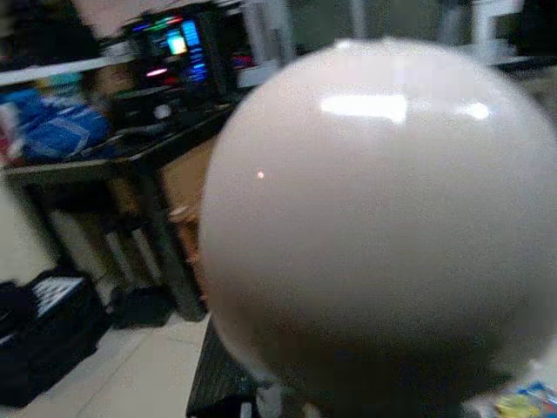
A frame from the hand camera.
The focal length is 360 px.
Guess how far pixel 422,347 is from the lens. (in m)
0.061 metres
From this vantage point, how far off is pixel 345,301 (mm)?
61 millimetres
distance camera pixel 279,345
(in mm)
74 millimetres
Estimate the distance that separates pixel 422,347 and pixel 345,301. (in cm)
1.5 centimetres
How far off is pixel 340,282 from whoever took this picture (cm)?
6.2 centimetres
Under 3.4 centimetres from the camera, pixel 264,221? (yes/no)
No
